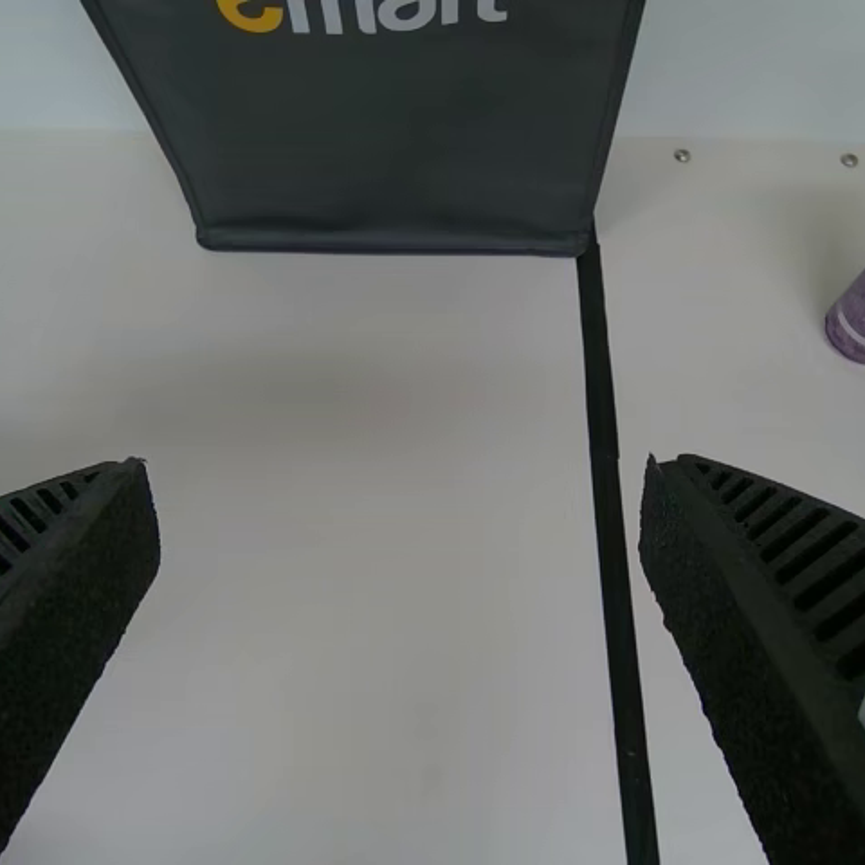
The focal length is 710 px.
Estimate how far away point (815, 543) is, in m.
0.087
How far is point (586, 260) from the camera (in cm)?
54.0
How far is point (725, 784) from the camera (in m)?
0.386
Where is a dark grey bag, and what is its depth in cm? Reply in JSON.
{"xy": [323, 125], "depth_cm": 44.3}
